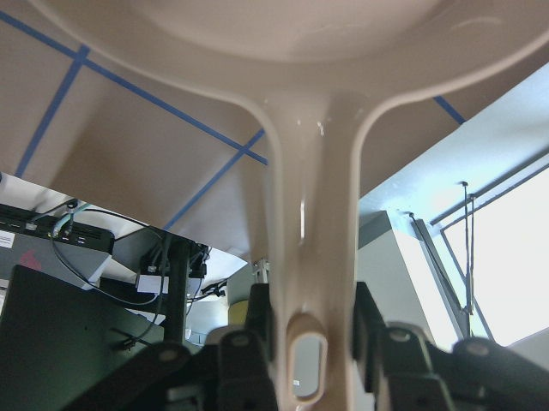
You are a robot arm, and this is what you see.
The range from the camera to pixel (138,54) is 144 millimetres.
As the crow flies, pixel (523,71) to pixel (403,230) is 1444 millimetres.
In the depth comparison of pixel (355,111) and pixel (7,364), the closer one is pixel (355,111).
